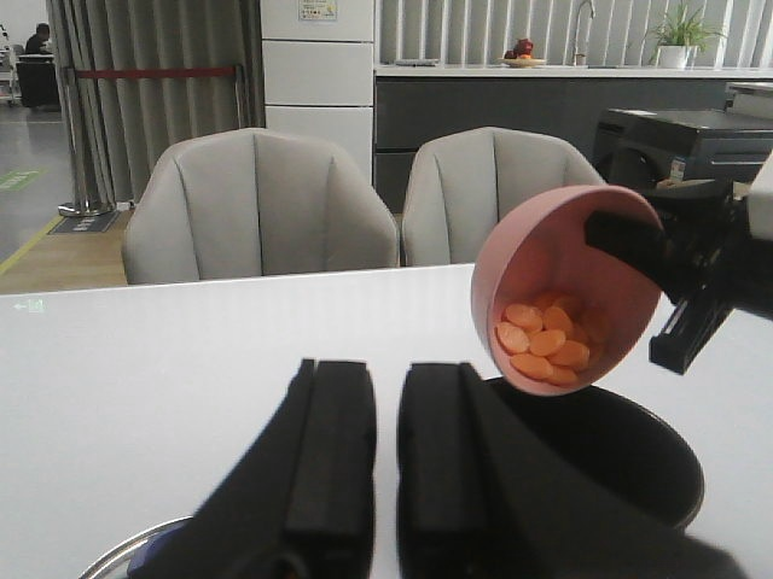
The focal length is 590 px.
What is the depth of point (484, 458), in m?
0.086
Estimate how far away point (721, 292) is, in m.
0.315
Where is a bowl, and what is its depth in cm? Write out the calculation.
Position in the image: (535, 252)
Edge pixels: (563, 394), (567, 186)
Size in pixels = √((567 - 563)² + (394 - 186)²) = 208 px
Real size ≈ 12.7 cm
Distance from the camera = focal length · real size / size in pixels = 590 · 12.7 / 208 = 36.0 cm
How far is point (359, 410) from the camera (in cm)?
9.7
